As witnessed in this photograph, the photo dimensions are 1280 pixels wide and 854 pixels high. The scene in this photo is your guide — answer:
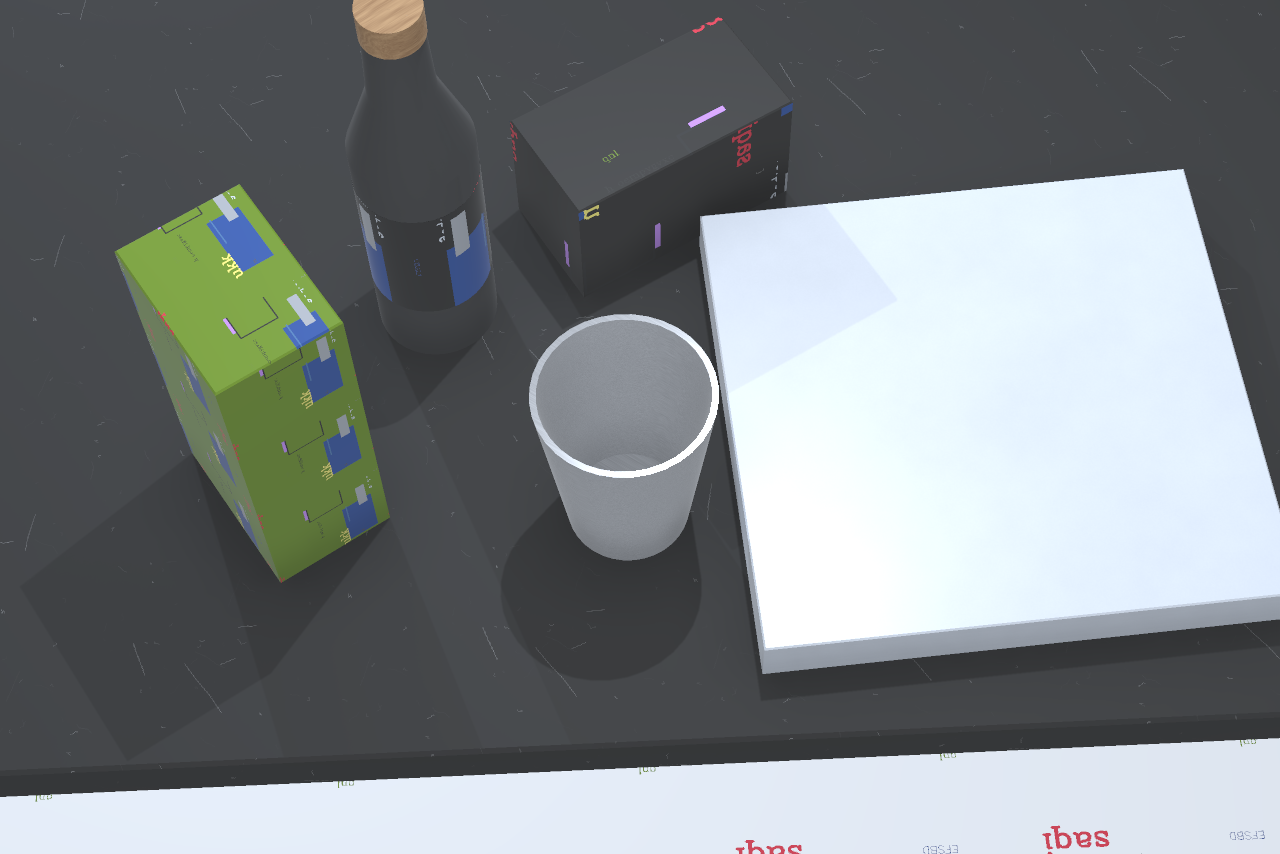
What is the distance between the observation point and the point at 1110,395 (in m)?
1.081

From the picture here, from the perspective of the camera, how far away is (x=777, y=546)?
1.043 metres

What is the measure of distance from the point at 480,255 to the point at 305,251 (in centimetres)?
12.5

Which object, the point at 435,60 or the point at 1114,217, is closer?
the point at 1114,217

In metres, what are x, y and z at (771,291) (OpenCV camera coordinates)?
(0.065, -0.067, 1.113)

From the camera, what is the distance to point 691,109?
43.74 inches

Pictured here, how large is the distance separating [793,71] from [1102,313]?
229 millimetres

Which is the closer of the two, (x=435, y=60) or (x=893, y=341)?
(x=893, y=341)

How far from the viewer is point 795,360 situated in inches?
43.05

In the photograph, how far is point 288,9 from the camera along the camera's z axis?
124.4 centimetres

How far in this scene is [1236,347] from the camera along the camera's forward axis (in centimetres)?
112.6

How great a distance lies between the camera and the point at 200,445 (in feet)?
3.463

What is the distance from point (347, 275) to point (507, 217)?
0.291 ft

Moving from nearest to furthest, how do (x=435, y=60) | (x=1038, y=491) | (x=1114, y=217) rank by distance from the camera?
(x=1038, y=491), (x=1114, y=217), (x=435, y=60)

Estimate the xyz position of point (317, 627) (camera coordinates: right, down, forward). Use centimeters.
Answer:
(-15.2, 9.4, 105.7)

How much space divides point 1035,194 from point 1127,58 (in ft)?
0.426

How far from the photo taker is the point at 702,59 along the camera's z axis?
1.126 m
